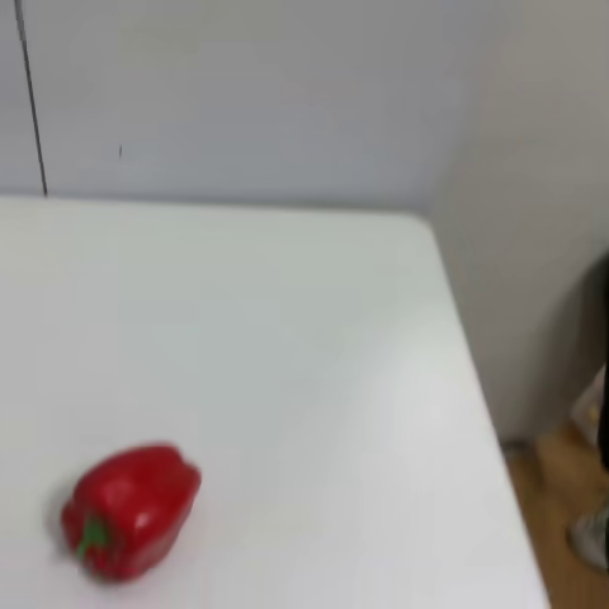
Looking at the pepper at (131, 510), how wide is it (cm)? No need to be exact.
9 centimetres

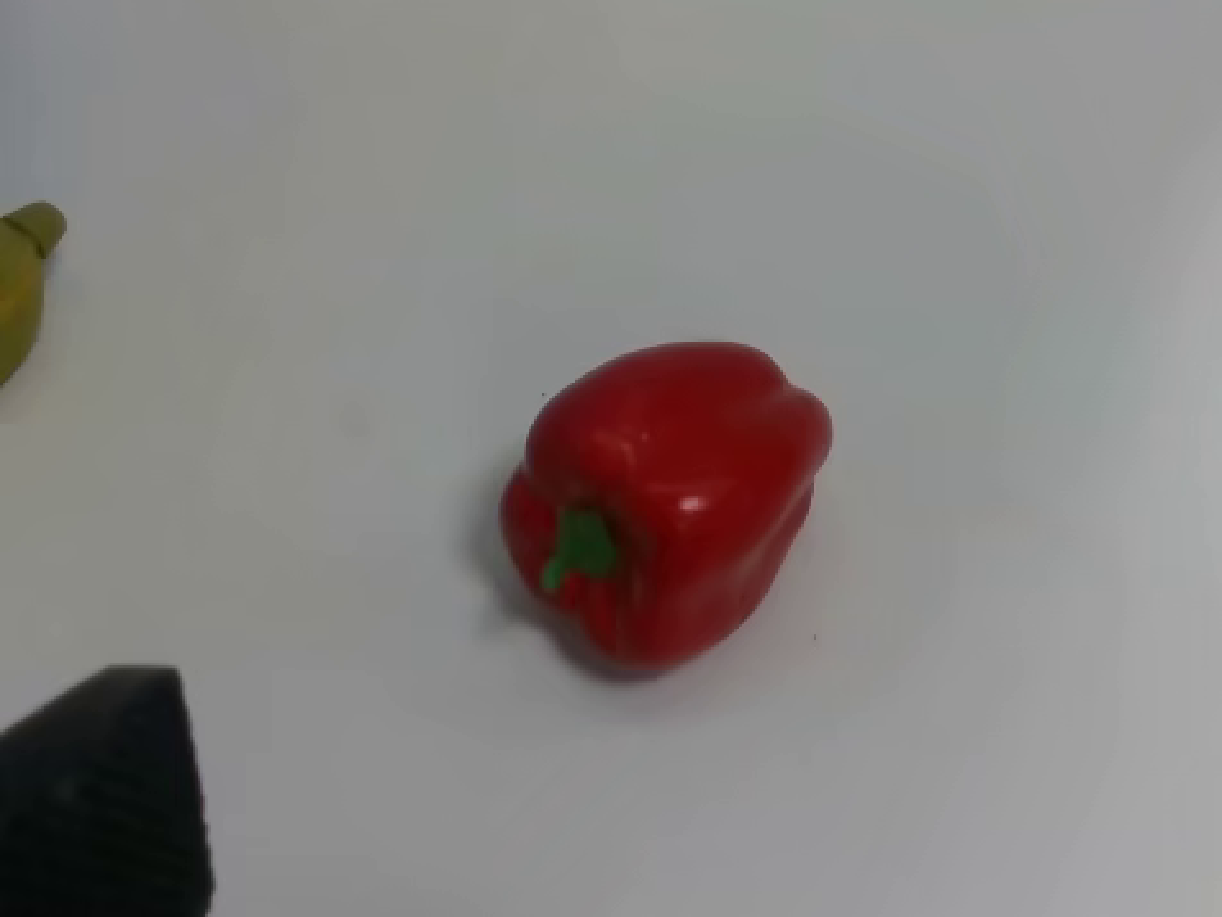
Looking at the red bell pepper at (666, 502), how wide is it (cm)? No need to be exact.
8 centimetres

